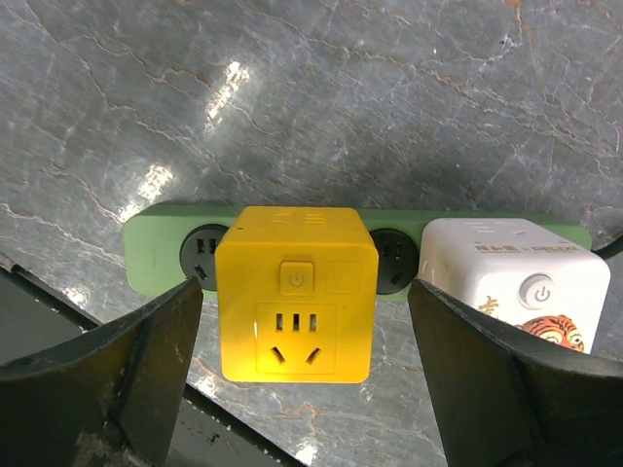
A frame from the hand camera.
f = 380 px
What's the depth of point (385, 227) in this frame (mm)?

198

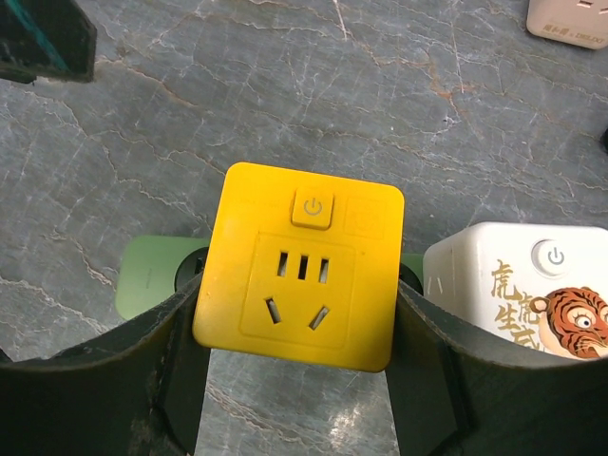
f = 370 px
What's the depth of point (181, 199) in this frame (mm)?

231

